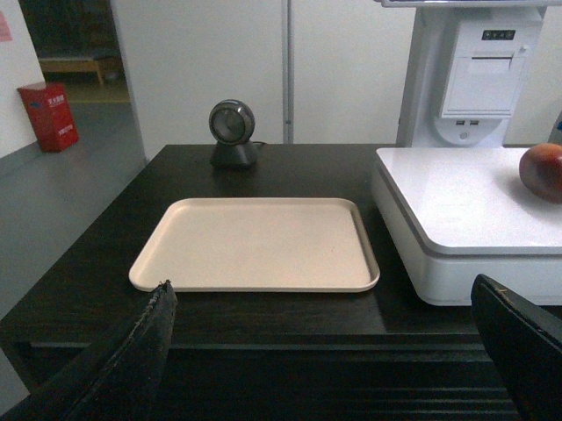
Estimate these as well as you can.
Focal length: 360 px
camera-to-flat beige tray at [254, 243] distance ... 19.6 in
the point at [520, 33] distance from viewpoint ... 20.8 in
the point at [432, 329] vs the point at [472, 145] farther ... the point at [472, 145]
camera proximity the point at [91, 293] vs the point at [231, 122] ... the point at [91, 293]
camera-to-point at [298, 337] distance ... 14.2 in
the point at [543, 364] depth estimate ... 2.9 in
